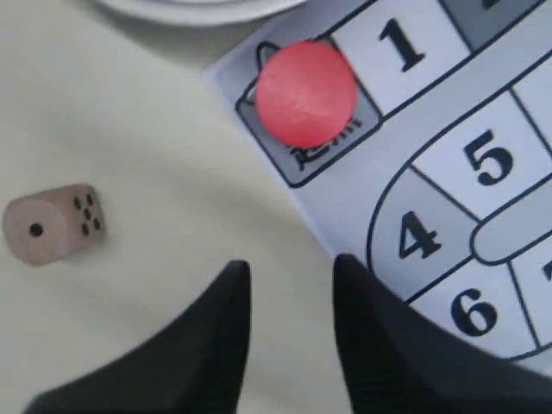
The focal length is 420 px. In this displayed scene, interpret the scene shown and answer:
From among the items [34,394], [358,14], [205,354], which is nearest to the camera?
[205,354]

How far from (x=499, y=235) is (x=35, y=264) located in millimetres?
206

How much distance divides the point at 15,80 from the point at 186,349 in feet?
0.580

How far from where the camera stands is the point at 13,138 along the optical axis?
0.197m

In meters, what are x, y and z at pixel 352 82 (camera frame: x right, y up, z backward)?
(0.025, 0.036, -0.141)

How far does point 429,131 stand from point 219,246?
0.112m

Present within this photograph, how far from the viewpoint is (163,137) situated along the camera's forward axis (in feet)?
0.647

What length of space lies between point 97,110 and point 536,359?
0.240 m

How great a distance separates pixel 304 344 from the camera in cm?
20.9

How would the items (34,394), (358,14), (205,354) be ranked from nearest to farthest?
(205,354) < (358,14) < (34,394)

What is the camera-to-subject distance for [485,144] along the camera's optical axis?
0.197 m

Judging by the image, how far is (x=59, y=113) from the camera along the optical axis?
0.642ft

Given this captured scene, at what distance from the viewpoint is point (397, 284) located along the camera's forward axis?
0.673 ft

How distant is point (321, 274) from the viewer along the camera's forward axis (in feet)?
0.672

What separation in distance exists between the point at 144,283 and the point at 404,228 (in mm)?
127

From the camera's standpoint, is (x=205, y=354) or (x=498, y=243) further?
(x=498, y=243)

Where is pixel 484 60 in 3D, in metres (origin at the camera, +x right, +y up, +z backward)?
(0.093, 0.058, -0.192)

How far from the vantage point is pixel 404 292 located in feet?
0.675

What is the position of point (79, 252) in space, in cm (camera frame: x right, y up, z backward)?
(-9.3, -2.9, -20.4)

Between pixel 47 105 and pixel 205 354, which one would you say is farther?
pixel 47 105

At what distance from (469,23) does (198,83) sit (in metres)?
0.123

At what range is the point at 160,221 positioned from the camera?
20.2 cm
